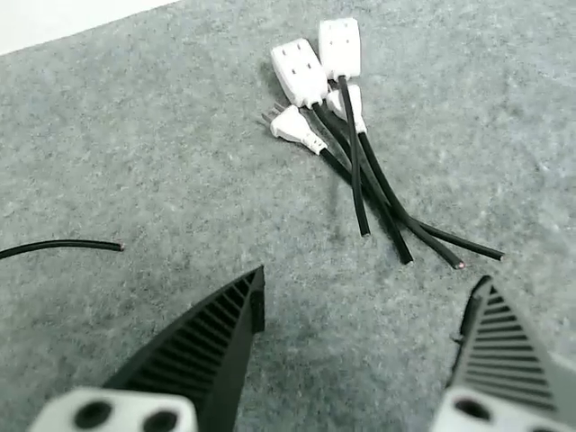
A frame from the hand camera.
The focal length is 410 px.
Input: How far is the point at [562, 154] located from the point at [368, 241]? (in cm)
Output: 12.2
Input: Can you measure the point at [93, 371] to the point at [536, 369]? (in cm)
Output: 21.0
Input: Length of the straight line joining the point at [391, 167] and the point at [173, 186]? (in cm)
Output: 13.7
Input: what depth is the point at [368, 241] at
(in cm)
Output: 22.6
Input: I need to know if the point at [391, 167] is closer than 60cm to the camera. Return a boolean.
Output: true
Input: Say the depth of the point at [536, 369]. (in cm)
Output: 8.6
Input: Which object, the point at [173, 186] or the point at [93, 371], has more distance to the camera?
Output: point at [173, 186]
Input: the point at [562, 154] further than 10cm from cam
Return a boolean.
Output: true
